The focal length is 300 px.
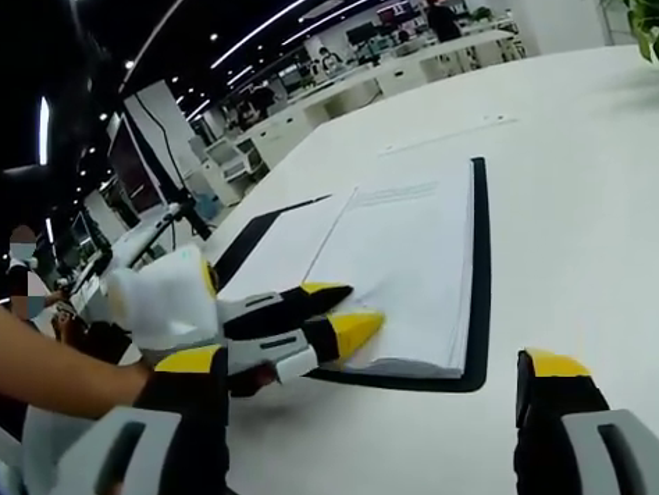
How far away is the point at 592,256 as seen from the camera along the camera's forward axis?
163mm

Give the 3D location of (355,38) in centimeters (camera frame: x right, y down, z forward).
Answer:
(38.5, -409.1, 469.4)

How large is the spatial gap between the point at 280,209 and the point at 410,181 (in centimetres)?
30.2

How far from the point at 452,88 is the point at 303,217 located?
2.065 feet

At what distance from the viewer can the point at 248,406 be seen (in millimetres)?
243

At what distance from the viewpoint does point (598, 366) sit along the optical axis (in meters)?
0.11

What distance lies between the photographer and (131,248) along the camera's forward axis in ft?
1.85

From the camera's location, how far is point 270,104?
180.15 inches

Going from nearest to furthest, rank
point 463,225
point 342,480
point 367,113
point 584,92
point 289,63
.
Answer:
point 342,480
point 463,225
point 584,92
point 367,113
point 289,63

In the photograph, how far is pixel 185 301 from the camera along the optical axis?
16.8 centimetres

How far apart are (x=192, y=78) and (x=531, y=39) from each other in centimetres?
574.1

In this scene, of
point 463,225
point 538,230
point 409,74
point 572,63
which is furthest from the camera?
point 409,74

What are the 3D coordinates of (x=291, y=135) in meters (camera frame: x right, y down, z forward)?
(-0.387, -1.066, 2.670)

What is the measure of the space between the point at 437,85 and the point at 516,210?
31.54 inches

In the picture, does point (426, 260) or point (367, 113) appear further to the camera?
point (367, 113)

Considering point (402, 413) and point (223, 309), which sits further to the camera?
point (223, 309)

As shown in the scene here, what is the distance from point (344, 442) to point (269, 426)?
7.5 cm

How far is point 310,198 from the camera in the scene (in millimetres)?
555

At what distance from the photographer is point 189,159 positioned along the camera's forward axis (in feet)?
13.85

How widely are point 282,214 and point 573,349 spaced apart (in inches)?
19.95

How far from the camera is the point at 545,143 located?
0.30 meters

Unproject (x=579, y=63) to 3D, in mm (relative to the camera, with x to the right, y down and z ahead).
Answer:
(673, -506, 463)

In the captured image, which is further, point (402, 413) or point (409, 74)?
point (409, 74)
